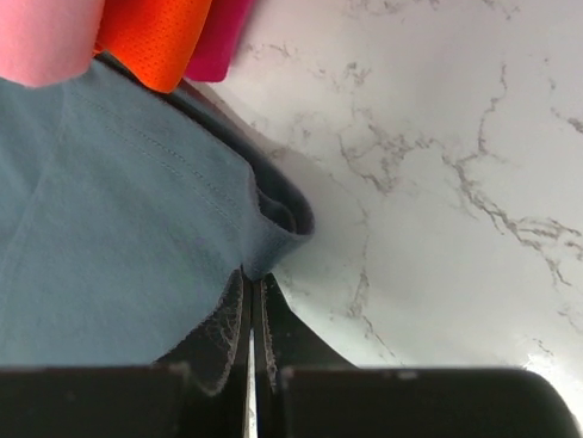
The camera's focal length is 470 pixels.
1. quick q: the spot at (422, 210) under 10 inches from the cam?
Yes
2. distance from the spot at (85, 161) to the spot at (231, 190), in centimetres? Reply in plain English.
In the real scene, the spot at (85, 161) and the spot at (231, 190) are separated by 7.3 centimetres, point to point.
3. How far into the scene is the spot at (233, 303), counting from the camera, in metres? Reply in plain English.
In camera coordinates, the spot at (233, 303) has a depth of 0.111 metres.
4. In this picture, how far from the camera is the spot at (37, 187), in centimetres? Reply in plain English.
From where the picture was taken, the spot at (37, 187) is about 20.1 centimetres away.
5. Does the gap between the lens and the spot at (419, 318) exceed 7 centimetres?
Yes
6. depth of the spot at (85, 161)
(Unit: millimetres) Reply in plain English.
Looking through the camera, the spot at (85, 161) is about 183 millimetres away.
